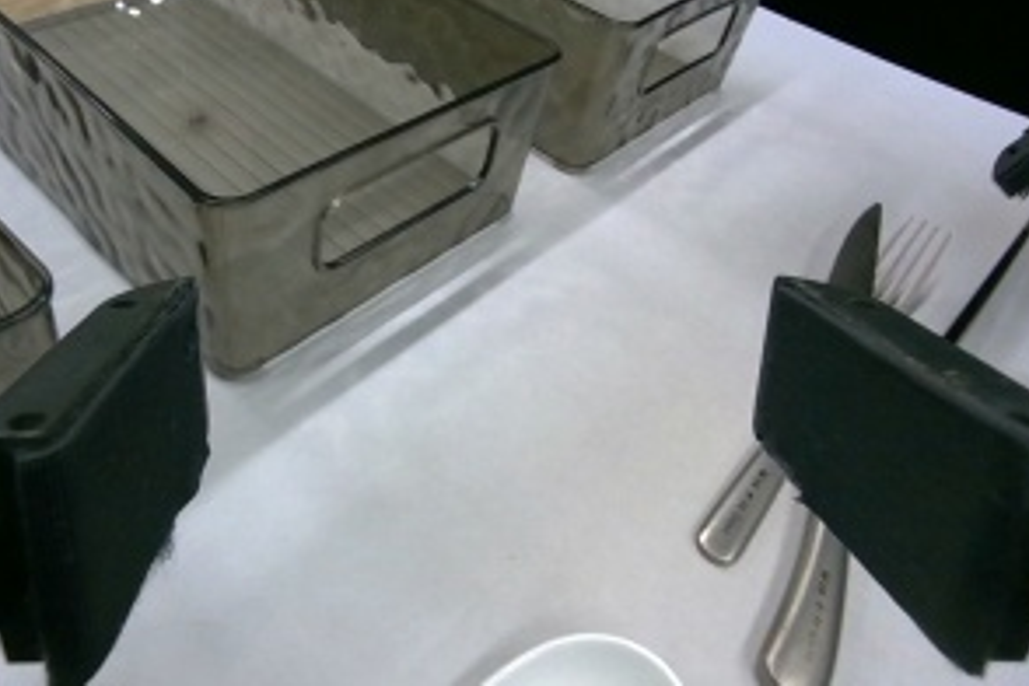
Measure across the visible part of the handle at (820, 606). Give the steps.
True size ≈ 1.5 cm
Endpoints: (786, 598), (840, 612)
Size in the image = √((840 - 786)² + (612 - 598)²) = 56 px
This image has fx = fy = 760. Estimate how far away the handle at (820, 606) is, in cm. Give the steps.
Depth = focal length × true size / size in the image = 760 × 1.5 / 56 = 20.4 cm
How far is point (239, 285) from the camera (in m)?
0.22
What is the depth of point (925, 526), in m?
0.07
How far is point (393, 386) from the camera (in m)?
0.25
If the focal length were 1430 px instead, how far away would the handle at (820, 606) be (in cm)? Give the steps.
Depth = focal length × true size / size in the image = 1430 × 1.5 / 56 = 38.3 cm
